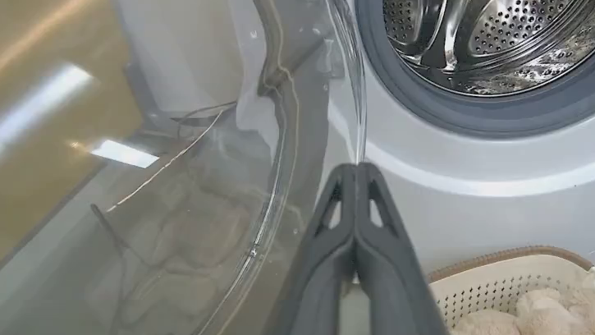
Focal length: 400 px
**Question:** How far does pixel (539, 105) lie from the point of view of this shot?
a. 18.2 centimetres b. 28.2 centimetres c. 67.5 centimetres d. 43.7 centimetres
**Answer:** d

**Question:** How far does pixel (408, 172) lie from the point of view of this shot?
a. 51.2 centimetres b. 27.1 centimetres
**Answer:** a

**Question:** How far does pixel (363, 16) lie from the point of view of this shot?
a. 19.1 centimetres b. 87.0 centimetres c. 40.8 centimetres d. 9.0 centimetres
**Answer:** c

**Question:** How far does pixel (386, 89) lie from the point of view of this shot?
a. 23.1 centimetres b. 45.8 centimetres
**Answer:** b

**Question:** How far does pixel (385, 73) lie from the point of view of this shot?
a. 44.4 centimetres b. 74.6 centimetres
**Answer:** a

